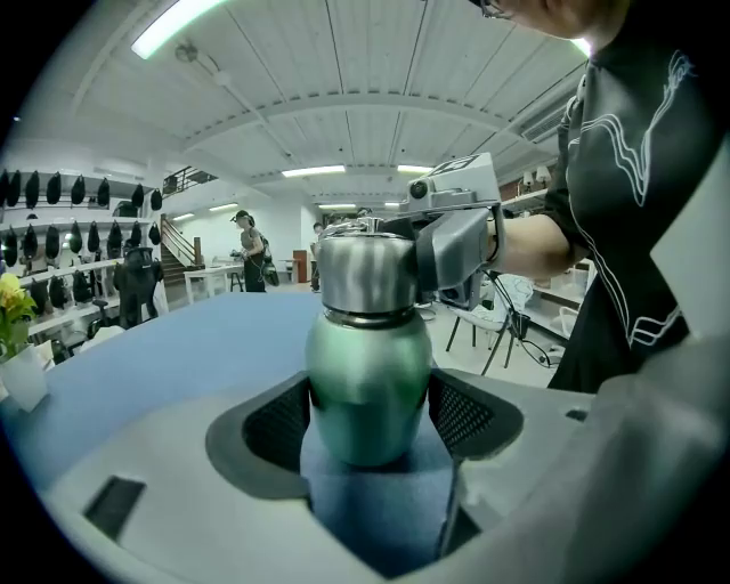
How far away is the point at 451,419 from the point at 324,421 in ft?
0.228

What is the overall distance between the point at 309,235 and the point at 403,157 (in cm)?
319.3

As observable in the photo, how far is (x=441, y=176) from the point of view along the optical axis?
13.7 centimetres

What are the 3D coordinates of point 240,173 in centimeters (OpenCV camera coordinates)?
(-289.2, -258.4, 290.9)

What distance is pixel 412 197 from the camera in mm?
151

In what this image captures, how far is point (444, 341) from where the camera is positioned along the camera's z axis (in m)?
1.716

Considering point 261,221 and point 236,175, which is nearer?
point 236,175

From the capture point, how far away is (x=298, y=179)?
3.655 meters

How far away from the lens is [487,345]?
157.4 cm

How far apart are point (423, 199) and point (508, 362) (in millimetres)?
1698

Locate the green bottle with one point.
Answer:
(367,366)

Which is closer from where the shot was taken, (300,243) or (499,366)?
(499,366)

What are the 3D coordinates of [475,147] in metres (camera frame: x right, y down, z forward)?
(1.861, -2.457, 2.201)

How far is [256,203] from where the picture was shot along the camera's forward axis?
4185mm

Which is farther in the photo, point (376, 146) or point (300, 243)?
point (300, 243)

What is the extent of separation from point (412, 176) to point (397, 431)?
4.544 meters

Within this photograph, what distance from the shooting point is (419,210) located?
0.149 meters

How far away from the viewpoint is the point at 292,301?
45.1 centimetres
